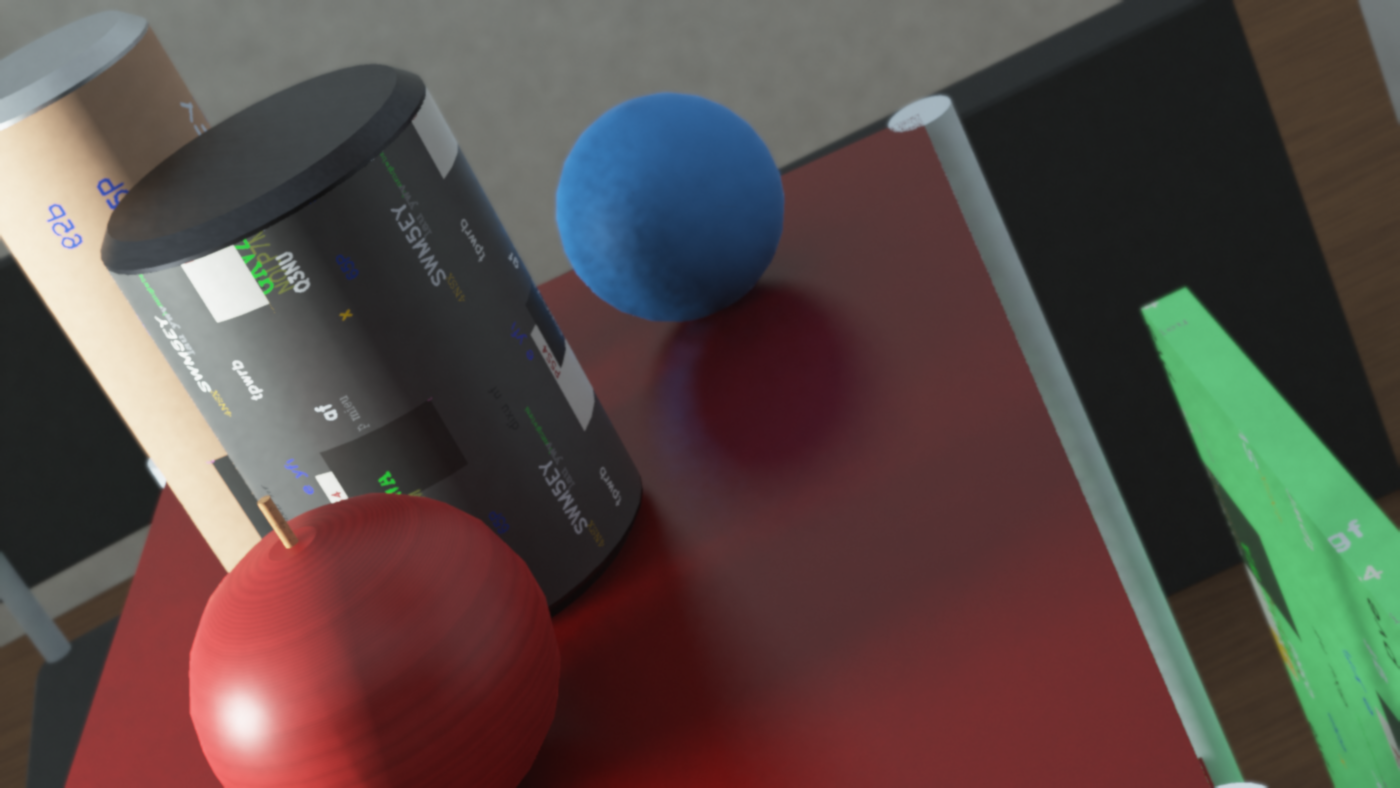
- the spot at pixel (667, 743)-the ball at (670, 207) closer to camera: spot at pixel (667, 743)
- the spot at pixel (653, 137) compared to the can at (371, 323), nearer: can at (371, 323)
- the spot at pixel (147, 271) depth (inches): 16.4
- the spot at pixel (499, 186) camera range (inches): 134.4
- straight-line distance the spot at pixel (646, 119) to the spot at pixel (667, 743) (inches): 7.0
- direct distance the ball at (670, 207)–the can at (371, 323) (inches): 4.4
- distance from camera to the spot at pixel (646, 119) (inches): 20.5
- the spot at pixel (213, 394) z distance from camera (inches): 17.0
